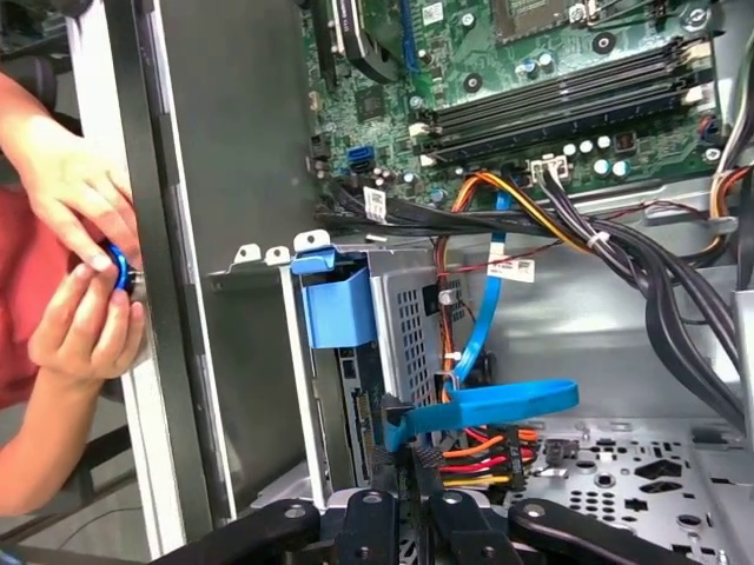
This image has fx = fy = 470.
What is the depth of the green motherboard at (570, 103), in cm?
28.7
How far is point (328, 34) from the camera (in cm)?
32.6
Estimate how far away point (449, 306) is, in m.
0.257
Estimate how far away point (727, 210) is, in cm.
22.6
